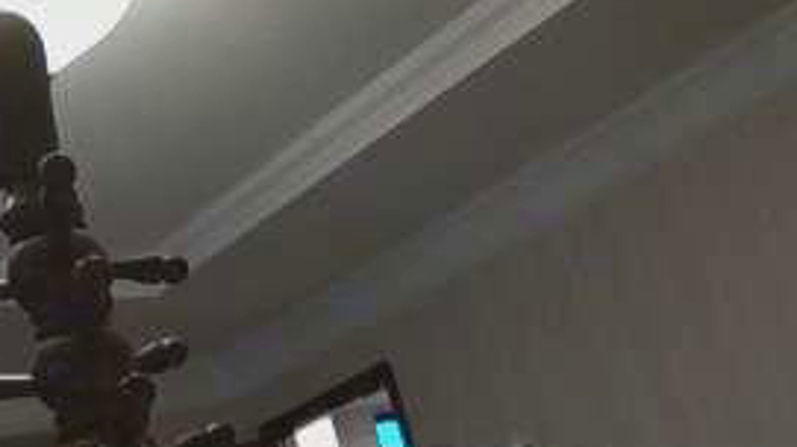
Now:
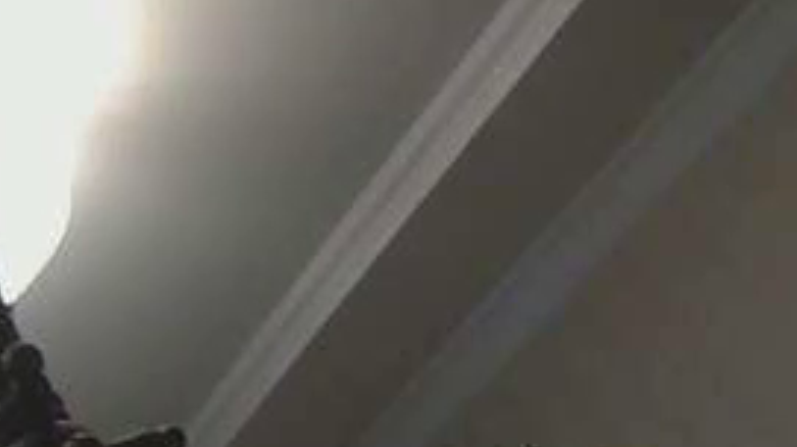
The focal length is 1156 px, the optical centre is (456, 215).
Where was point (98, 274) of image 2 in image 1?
[139, 61]
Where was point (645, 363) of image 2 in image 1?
[636, 288]
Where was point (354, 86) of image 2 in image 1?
out of view
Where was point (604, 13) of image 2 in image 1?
out of view
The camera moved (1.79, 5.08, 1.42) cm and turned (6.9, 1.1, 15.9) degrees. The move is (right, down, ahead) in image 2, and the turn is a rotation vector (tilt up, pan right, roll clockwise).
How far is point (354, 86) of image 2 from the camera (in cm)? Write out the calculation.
In image 1: out of view, so can't triangulate
Estimated depth ~ 297.7 cm
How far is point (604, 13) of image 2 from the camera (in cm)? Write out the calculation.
In image 1: out of view, so can't triangulate
Estimated depth ~ 316.9 cm
